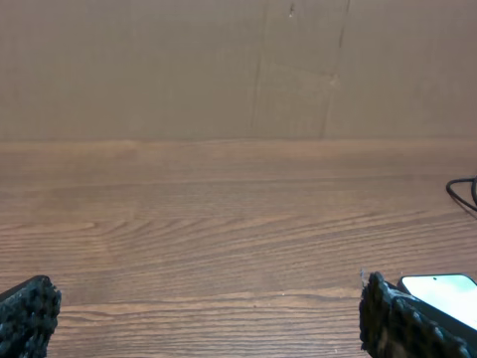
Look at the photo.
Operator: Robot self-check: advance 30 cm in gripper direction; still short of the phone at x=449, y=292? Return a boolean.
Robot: false
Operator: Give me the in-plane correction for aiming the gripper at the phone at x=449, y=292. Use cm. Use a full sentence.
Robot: The sideways and vertical offset from the gripper's axis to the phone at x=449, y=292 is 22.7 cm to the right and 16.0 cm down.
